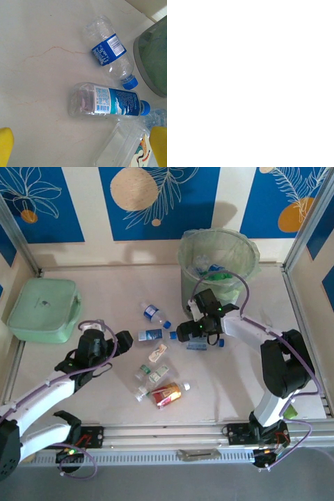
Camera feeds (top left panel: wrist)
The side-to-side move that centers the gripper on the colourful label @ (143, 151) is 0.09 m right.
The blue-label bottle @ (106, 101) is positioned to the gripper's right.
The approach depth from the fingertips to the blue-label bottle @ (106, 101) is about 0.10 m.
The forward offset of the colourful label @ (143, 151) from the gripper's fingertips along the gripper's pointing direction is 0.07 m.
